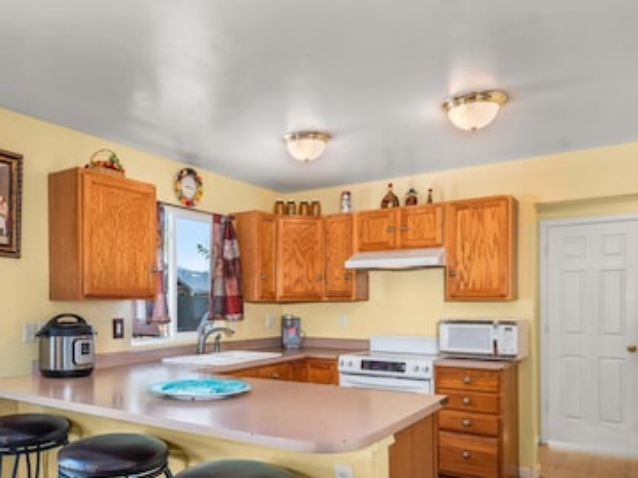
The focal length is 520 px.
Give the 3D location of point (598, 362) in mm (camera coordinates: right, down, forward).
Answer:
(2293, 1050, 4567)

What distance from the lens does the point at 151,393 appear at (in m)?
2.17

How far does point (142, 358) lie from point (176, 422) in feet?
6.23

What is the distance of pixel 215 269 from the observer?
4322 mm

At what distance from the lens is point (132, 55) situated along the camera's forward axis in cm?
225

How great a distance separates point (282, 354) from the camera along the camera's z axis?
419 cm

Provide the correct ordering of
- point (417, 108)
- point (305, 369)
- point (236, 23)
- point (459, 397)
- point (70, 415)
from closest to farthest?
1. point (236, 23)
2. point (70, 415)
3. point (417, 108)
4. point (459, 397)
5. point (305, 369)

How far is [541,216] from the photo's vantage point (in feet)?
16.0

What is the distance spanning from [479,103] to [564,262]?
98.0 inches

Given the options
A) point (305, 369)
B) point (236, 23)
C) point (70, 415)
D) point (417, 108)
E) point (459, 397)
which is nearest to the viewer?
point (236, 23)

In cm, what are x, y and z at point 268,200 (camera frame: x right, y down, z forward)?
(-51, -36, 509)

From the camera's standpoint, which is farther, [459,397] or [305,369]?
[305,369]

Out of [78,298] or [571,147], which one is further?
[571,147]

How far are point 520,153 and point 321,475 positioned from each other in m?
3.04

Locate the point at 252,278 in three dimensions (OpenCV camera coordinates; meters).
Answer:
(-0.60, 0.36, 4.47)

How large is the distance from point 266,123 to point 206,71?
29.3 inches

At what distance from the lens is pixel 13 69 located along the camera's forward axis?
232 cm

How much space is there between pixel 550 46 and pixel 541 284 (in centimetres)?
286

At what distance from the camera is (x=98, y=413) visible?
1900mm

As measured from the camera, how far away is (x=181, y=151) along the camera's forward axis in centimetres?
368

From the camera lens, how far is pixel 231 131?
10.8 ft

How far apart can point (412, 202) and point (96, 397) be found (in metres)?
3.05

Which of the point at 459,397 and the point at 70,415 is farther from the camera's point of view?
the point at 459,397
